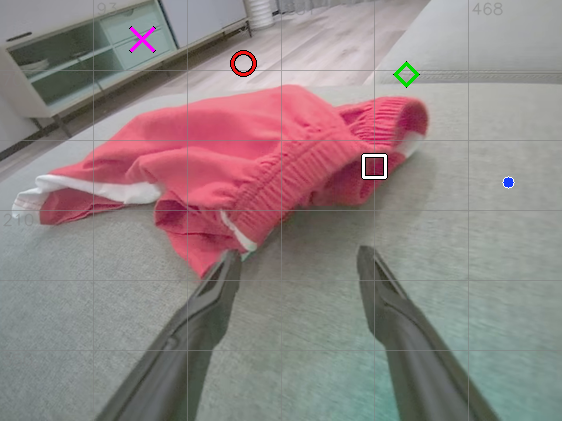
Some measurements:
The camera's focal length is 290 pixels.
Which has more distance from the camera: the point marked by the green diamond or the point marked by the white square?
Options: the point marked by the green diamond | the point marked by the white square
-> the point marked by the green diamond
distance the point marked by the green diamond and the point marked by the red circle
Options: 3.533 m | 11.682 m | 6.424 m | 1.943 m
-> 1.943 m
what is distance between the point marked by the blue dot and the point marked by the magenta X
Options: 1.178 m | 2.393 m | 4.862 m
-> 2.393 m
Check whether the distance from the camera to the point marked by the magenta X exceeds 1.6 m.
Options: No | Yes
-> Yes
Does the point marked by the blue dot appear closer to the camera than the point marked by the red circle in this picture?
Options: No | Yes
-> Yes
